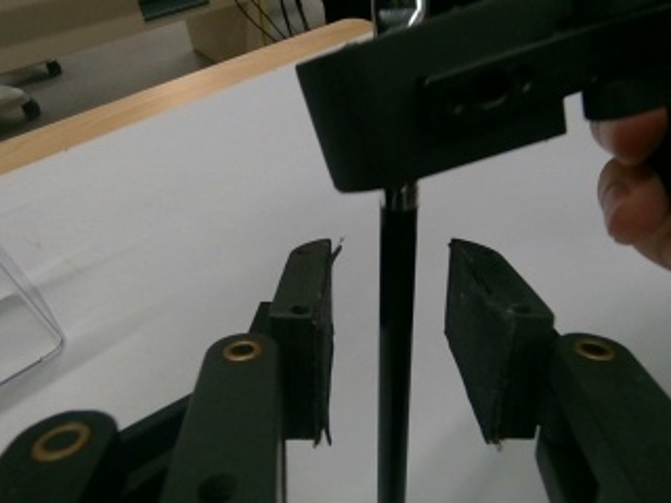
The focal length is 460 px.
- Distance of the spot at pixel (430,292) from the lens? No need to be exact.
- 248 mm
- Of the two, the spot at pixel (391,311) and the spot at pixel (489,231), which one is farther back?
- the spot at pixel (489,231)
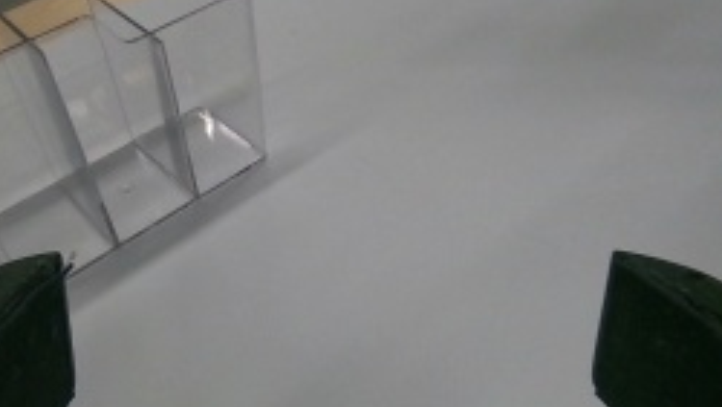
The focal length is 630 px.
- Distance of the spot at pixel (605,212) from the lens? No need to be exact.
- 277 mm
- Of the two, the spot at pixel (284,344) and the spot at pixel (177,212), which one is farther back?
- the spot at pixel (177,212)
